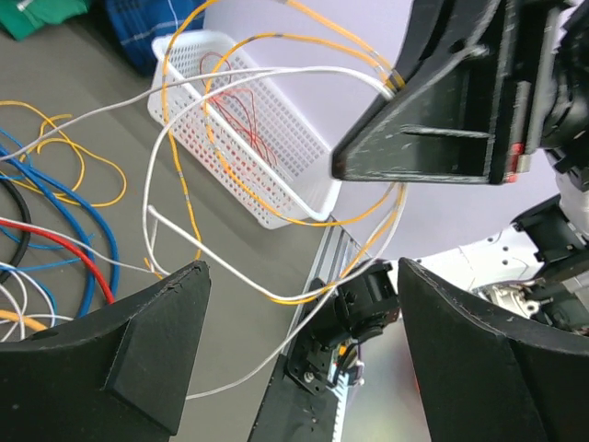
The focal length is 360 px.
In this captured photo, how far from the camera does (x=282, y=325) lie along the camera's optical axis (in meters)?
0.511

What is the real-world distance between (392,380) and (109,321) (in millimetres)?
643

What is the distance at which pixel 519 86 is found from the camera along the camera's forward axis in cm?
16.7

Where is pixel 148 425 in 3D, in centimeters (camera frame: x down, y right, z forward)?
(5.2, -3.9, 9.1)

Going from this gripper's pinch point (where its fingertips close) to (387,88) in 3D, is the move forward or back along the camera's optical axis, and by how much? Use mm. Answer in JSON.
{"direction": "forward", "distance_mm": 23}

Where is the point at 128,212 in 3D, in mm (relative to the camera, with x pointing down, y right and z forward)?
(-11, -203, 425)

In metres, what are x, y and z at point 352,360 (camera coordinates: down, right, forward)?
(0.220, 0.084, 0.568)

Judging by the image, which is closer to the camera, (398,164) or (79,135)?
(398,164)

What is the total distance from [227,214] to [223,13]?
0.394 metres

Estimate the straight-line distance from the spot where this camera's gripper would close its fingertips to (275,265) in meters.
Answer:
0.431

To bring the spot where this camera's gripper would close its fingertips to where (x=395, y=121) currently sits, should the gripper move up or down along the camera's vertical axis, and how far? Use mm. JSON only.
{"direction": "up", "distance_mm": 64}

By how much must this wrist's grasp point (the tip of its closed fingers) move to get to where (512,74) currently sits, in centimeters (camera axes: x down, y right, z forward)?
(-9.2, 10.5, 2.7)

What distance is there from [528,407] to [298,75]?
0.704 meters

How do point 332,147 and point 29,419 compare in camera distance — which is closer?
point 29,419

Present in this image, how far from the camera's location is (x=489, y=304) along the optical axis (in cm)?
9.5

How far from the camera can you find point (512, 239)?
46.7 cm

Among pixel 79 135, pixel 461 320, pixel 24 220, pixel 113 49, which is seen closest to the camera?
pixel 461 320

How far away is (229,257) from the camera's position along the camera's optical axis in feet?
1.668

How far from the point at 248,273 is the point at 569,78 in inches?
16.45

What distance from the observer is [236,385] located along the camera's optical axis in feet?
1.328

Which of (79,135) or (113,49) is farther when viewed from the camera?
(113,49)

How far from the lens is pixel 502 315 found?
8.7cm

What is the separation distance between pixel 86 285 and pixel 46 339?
1.042ft

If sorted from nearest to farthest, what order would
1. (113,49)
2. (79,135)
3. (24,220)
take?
(24,220) < (79,135) < (113,49)

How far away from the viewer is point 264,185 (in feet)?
1.769

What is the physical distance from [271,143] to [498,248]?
0.462m

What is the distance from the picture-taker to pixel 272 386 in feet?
1.439
